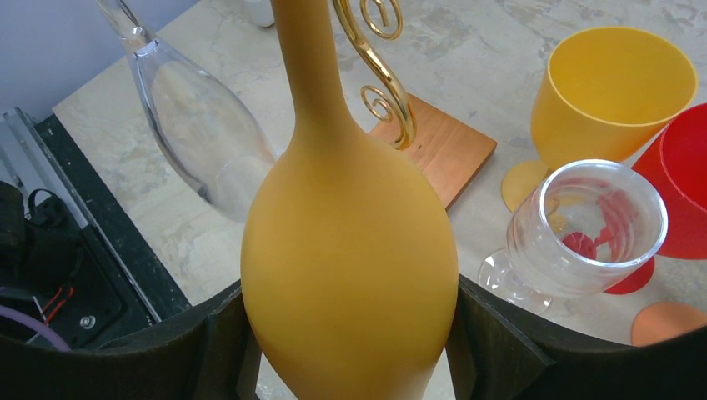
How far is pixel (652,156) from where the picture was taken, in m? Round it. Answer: approx. 0.21 meters
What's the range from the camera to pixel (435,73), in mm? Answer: approx. 454 millimeters
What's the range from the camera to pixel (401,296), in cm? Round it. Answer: approx. 9 centimeters
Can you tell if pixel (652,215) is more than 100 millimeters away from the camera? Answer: yes
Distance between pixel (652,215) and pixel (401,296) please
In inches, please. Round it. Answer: approx. 6 inches
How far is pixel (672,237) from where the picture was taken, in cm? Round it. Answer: approx. 21 centimeters
